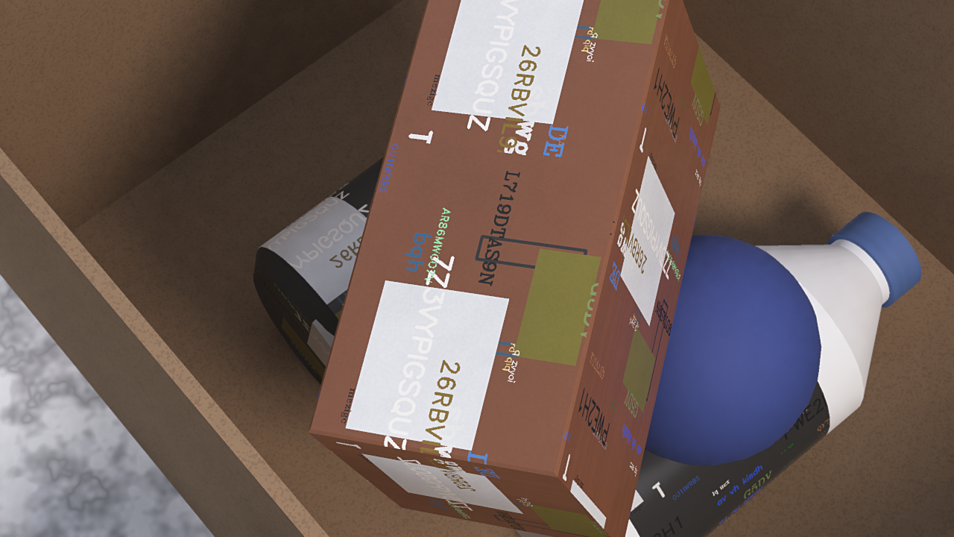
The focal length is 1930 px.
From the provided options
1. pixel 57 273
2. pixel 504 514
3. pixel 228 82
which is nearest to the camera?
pixel 504 514

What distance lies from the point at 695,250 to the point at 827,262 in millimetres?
93

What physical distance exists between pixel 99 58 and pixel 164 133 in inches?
2.52

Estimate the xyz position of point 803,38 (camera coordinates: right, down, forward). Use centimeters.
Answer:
(11.2, -7.9, 66.1)

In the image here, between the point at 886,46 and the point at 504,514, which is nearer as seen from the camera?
the point at 504,514

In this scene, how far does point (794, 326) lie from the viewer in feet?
1.748

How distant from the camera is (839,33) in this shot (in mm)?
640

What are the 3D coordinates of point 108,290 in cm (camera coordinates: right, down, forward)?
(-9.4, 0.6, 49.3)

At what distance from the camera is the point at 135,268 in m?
0.683

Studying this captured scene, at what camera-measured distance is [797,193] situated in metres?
0.693

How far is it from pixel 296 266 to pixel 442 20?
14.0cm

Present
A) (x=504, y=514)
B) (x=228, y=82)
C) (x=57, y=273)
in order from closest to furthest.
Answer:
(x=504, y=514)
(x=57, y=273)
(x=228, y=82)

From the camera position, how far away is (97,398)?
2.179ft

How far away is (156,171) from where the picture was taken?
0.700 m

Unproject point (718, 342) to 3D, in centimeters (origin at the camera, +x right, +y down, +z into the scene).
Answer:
(6.5, 2.0, 52.3)

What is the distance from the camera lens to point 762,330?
526 mm

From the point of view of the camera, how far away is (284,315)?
633 millimetres

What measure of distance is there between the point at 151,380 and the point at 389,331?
0.283ft

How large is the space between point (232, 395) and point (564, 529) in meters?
0.195

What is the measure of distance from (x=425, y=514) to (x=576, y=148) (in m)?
0.210

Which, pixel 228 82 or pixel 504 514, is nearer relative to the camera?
pixel 504 514

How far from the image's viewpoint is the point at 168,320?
67.4 cm
